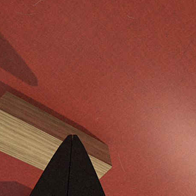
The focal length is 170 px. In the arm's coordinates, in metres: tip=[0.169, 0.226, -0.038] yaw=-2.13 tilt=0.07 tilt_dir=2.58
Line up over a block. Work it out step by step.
Block: at (35, 134)
Where the gripper would land: (74, 114)
Gap right in the picture: about -0.035 m
Gap up in the picture: about -0.003 m
Picture right, in the arm's axes = (cos(yaw), sin(yaw)) = (cos(-2.13), sin(-2.13)) = (-0.531, -0.848)
Picture up, in the arm's axes = (-sin(yaw), cos(yaw)) = (0.848, -0.531)
Move = gap right * picture right + gap up * picture up = -0.035 * (-0.531, -0.848) + (-0.003) * (0.848, -0.531) = (0.016, 0.031) m
New position = tip + move = (0.169, 0.226) + (0.016, 0.031) = (0.185, 0.257) m
Distance to move = sqrt(0.016^2 + 0.031^2) = 0.035 m
Already lined up (within 0.02 m)? 0.035 >= 0.02, so no
